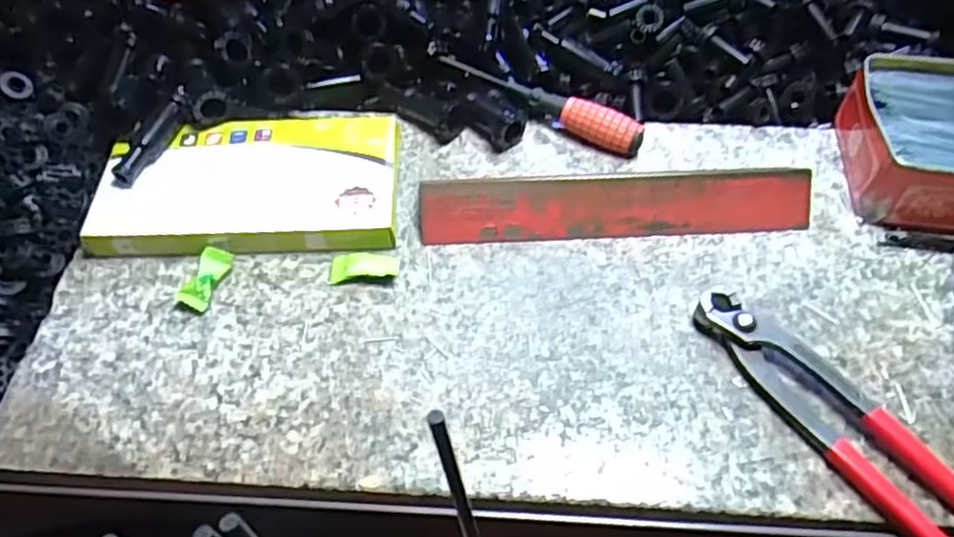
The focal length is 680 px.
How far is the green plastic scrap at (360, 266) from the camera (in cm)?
39.4
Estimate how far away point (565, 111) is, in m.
0.44
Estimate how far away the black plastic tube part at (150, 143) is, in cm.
41.7
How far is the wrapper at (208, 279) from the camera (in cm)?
38.2
